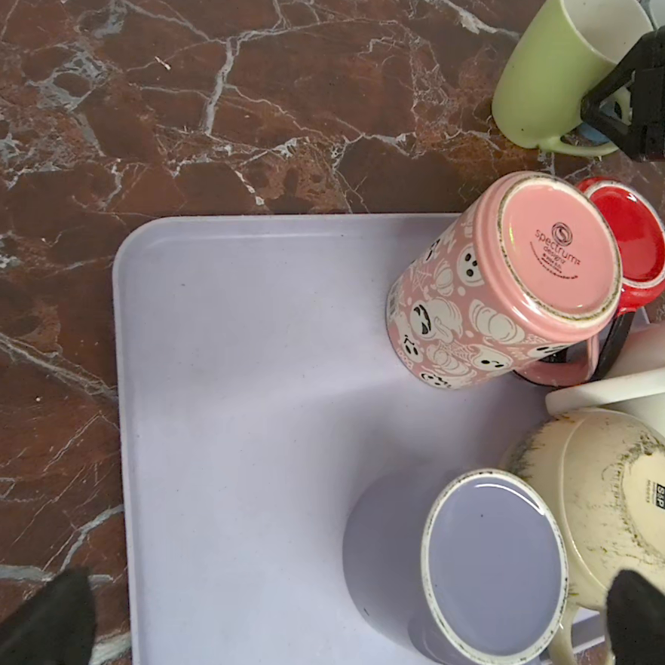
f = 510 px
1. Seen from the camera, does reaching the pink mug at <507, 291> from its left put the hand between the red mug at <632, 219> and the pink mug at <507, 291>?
No
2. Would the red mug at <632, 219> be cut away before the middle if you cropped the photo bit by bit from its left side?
No
